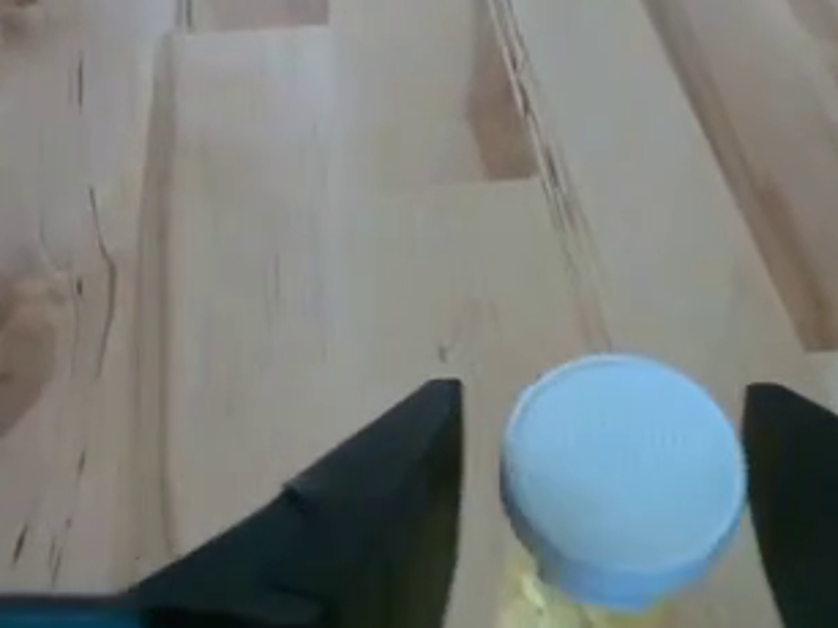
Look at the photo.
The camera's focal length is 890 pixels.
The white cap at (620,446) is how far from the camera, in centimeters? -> around 10 cm
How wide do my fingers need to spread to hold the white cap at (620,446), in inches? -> around 1 in
